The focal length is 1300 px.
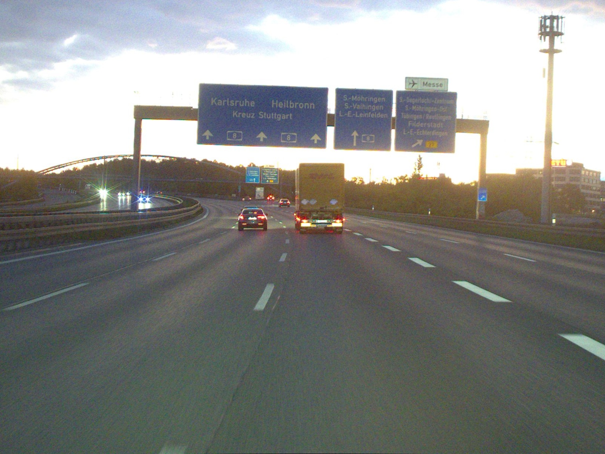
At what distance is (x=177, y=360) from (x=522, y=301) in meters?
9.72

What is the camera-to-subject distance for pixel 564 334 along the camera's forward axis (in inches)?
619

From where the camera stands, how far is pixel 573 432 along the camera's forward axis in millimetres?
8877

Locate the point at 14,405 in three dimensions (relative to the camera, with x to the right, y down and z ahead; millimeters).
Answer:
(-2224, 1367, 10015)

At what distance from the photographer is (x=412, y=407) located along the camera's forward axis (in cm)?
995

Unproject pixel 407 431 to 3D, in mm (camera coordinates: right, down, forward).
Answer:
(723, 1389, 8890)

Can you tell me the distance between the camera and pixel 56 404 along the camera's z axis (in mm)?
10096

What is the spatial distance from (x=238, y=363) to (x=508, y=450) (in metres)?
4.87

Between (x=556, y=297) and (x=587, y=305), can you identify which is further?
(x=556, y=297)

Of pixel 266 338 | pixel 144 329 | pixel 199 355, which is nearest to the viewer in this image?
pixel 199 355

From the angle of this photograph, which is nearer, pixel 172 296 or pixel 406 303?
pixel 406 303

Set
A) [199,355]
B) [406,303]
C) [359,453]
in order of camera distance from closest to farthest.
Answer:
[359,453] → [199,355] → [406,303]

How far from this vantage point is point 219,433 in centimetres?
878

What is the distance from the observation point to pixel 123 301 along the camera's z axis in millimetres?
20994

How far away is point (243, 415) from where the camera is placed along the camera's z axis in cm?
947

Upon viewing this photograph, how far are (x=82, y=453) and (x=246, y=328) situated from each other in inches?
327

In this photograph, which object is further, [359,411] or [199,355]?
[199,355]

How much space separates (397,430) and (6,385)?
3844 millimetres

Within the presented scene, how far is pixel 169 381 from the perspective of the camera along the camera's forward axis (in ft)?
37.7

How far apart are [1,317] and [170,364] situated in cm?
582

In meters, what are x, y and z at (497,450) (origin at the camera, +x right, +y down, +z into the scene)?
(1.25, 1.41, 8.27)

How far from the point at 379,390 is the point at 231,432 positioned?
2.37m

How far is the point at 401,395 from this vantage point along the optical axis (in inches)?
414
